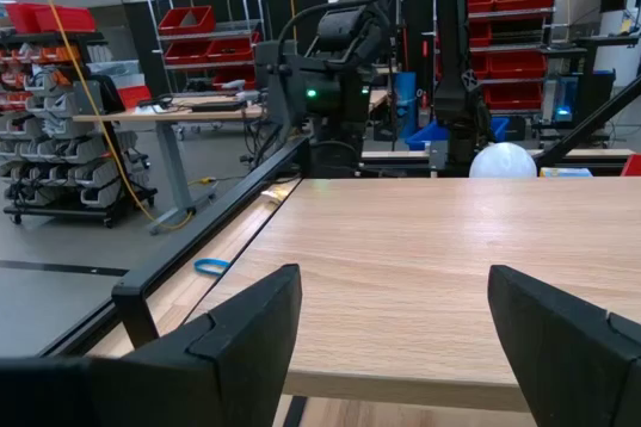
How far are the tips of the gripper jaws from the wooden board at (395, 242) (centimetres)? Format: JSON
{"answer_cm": 11.0}
